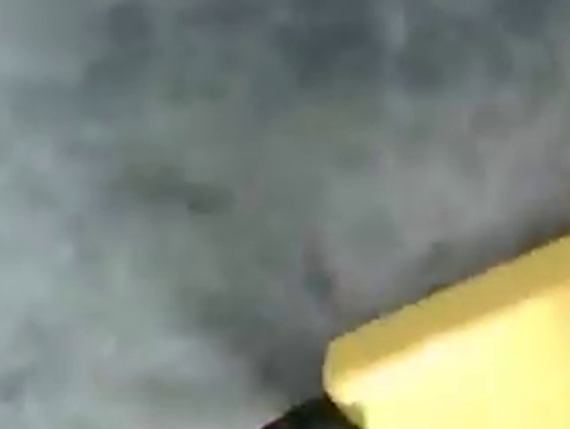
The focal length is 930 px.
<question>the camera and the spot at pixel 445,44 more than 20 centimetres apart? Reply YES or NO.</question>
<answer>NO</answer>
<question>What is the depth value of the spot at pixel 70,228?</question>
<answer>11.6 centimetres</answer>
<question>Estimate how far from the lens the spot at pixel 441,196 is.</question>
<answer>10.5 centimetres</answer>
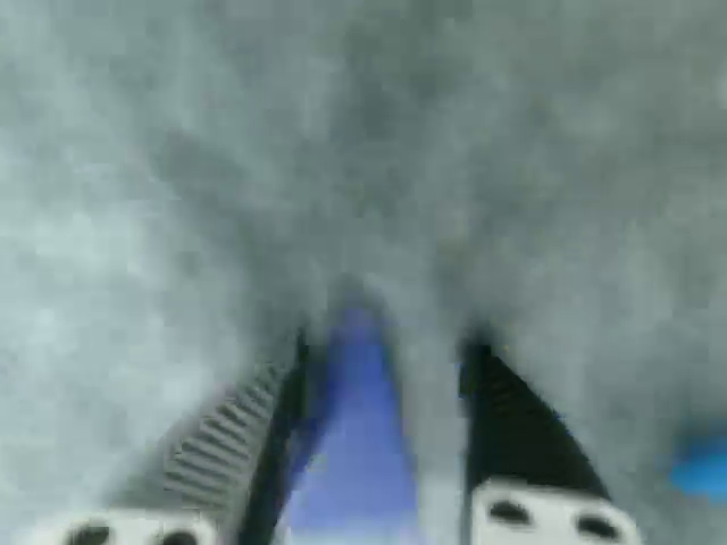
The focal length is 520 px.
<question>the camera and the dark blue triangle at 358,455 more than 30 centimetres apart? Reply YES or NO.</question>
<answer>NO</answer>
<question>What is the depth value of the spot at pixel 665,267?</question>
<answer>11.8 centimetres</answer>
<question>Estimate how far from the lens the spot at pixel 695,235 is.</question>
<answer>11.4 centimetres</answer>
